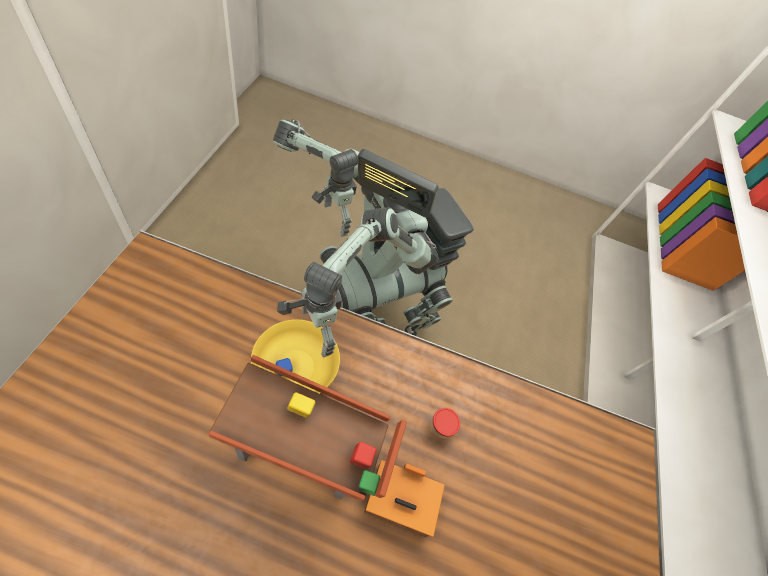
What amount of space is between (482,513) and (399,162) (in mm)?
2445

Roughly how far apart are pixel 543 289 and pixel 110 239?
2.441 metres

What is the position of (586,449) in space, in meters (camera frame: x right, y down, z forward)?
(0.649, 0.518, 1.405)

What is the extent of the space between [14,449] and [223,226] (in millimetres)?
1631

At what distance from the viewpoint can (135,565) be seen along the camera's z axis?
3.401 feet

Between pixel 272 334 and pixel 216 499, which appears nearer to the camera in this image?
pixel 216 499

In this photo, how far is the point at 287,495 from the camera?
1.175m

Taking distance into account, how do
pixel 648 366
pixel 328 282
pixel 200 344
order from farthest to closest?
pixel 648 366, pixel 200 344, pixel 328 282

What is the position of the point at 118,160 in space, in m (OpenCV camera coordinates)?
(-1.223, -0.587, 2.018)

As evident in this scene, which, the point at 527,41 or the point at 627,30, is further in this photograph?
the point at 527,41

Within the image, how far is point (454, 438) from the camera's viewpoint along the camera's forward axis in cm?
134.3

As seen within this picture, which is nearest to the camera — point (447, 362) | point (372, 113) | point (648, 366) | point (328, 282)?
point (328, 282)

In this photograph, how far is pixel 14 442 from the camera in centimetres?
112.3

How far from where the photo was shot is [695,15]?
89.74 inches

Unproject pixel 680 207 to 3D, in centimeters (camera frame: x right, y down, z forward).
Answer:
(155.2, -42.1, 229.4)

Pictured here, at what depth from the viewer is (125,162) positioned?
2.068 metres

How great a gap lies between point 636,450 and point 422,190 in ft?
3.599

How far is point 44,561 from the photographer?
101.0 centimetres

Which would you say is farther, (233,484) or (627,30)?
(627,30)

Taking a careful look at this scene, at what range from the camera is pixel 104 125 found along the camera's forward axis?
6.104 ft

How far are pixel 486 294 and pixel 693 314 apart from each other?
1.029 m

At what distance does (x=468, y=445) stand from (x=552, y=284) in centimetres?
173.9

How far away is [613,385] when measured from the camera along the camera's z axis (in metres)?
2.414
